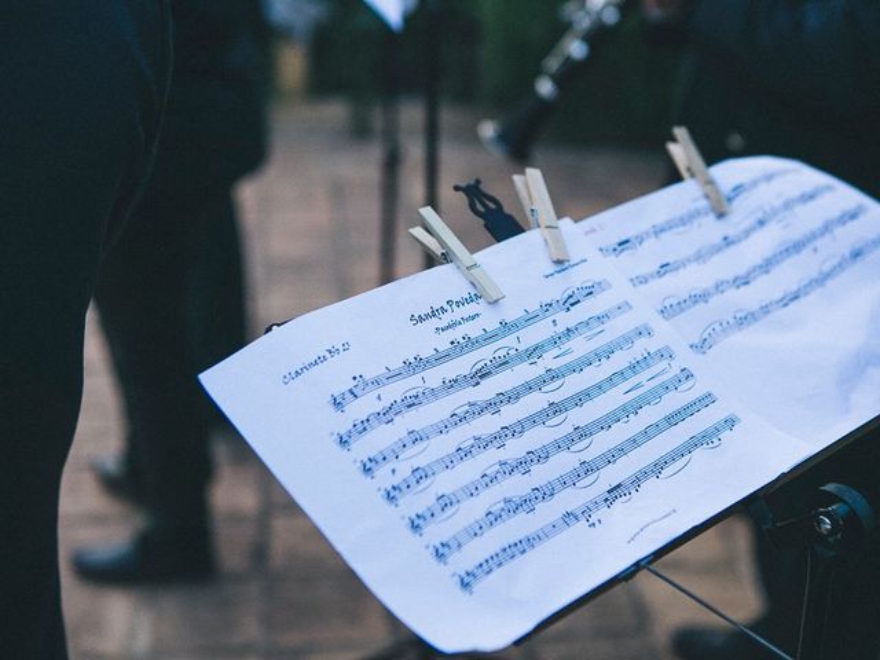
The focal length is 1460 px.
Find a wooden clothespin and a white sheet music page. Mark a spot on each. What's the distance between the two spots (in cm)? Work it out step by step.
Wooden clothespin: pixel (454, 253), depth ≈ 77.8 cm
White sheet music page: pixel (495, 437), depth ≈ 73.7 cm
Gap across the image ≈ 9.7 cm
Depth gap = 77.8 − 73.7 = 4.1 cm
Distance = √(gap across the image² + depth gap²) = √(9.7² + 4.1²) = 10.5 cm
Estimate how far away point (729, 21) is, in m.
1.085
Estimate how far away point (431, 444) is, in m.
0.722
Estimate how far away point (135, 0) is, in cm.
74.5
